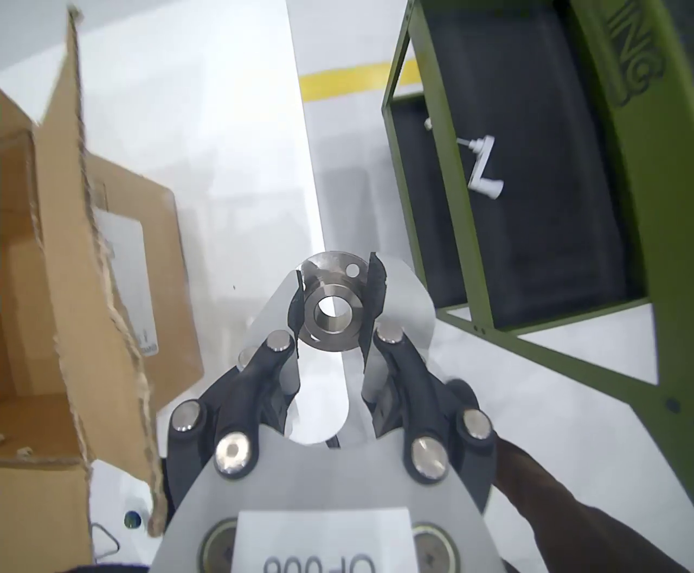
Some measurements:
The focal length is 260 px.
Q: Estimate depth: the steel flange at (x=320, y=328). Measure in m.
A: 0.132 m
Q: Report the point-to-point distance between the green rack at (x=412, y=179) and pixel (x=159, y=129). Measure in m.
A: 0.663 m
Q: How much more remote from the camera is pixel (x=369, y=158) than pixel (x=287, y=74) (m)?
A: 0.597 m
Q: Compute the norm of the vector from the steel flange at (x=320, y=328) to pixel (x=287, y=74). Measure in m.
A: 0.328 m
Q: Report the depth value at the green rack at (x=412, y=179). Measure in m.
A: 0.785 m
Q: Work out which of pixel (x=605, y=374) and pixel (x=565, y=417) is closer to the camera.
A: Pixel (x=605, y=374)
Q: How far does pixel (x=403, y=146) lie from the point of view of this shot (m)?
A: 0.785 m
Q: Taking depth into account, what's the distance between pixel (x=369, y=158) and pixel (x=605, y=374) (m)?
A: 0.859 m
